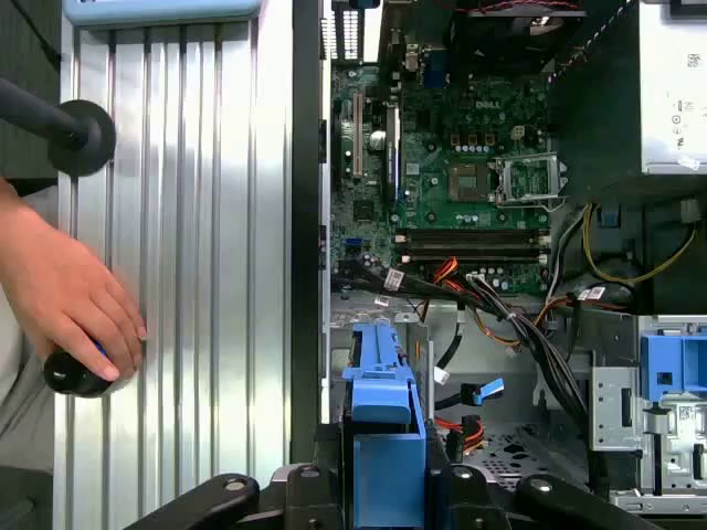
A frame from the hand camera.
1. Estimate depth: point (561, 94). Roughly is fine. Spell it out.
four hundred forty-five millimetres
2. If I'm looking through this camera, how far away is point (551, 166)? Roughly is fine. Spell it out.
four hundred forty millimetres
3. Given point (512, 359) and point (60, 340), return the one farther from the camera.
point (512, 359)
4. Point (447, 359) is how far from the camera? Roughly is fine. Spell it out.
four hundred twenty-five millimetres
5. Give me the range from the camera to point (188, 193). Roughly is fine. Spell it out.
four hundred eighty-one millimetres
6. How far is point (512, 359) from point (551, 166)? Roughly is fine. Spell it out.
two hundred seven millimetres
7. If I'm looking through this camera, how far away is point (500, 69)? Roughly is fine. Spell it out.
four hundred thirty-four millimetres
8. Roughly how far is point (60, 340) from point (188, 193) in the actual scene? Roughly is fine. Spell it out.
one hundred ninety-two millimetres
